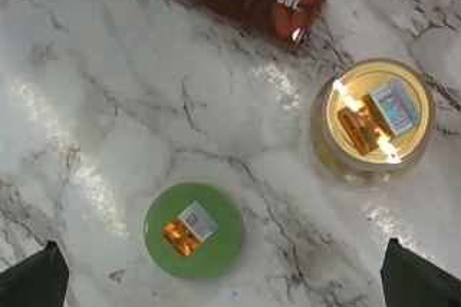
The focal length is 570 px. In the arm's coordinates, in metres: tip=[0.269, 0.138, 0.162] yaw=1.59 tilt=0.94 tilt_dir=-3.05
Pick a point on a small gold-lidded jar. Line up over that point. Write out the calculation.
Small gold-lidded jar: pixel (374, 114)
Going straight down, the gripper lands at: (260, 243)
Offset right in the image ≈ 0.048 m
Offset up in the image ≈ 0.048 m
Image right, in the arm's axes = (cos(yaw), sin(yaw)) = (cos(1.59), sin(1.59)) = (-0.019, 1.000)
Image up, in the arm's axes = (-sin(yaw), cos(yaw)) = (-1.000, -0.019)
Move = offset right × image right + offset up × image up = 0.048 × (-0.019, 1.000) + 0.048 × (-1.000, -0.019) = (-0.049, 0.047) m
Goal = tip + move = (0.269, 0.138) + (-0.049, 0.047) = (0.220, 0.185) m
Distance to move = √((-0.049)² + 0.047²) = 0.068 m
Lined up to begin with (within 0.02 m)? 0.068 ≥ 0.02, so no
